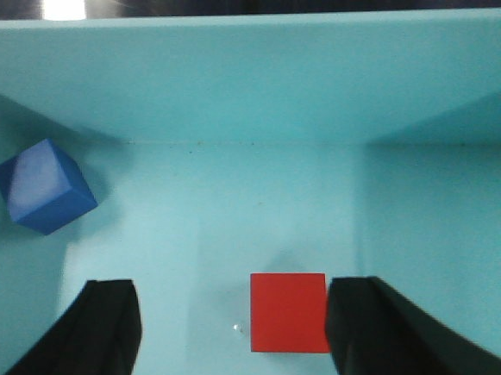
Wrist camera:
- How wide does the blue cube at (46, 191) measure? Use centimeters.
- I'd say 4.6 centimeters.
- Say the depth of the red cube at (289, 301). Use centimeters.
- I'd say 20.1 centimeters.
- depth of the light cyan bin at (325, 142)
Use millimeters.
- Approximately 261 millimeters.
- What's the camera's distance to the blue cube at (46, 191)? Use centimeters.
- It's roughly 23.0 centimeters from the lens.
